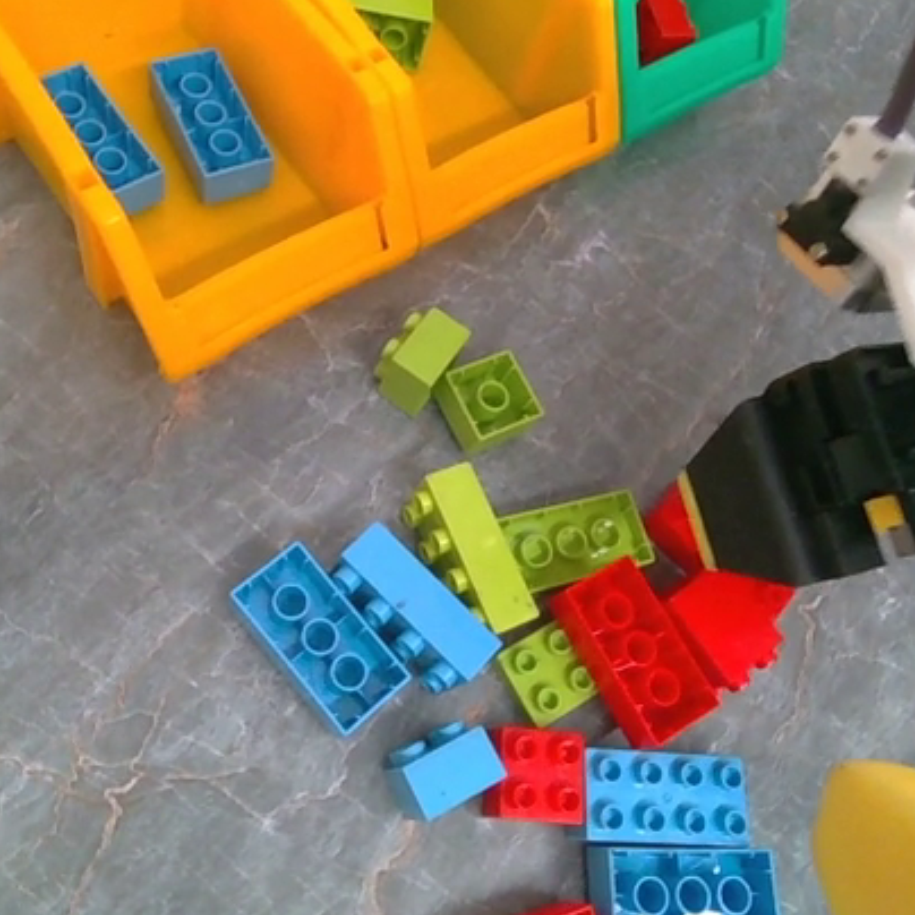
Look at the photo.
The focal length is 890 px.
Query: A horizontal scan of the image sees the light blue plastic brick at column 293, row 605 before the blue lego at column 127, row 164. At which edge, left or right, does the scan finish?
Result: Left.
Query: Sweeping your gaze from the left side of the picture, which of the light blue plastic brick at column 293, row 605 or the blue lego at column 127, row 164 would you notice earlier?
Result: The blue lego.
Query: If each object's y is its pixel distance from the top edge of the image, which is nearer zero, the light blue plastic brick at column 293, row 605 or the blue lego at column 127, row 164?
Result: The blue lego.
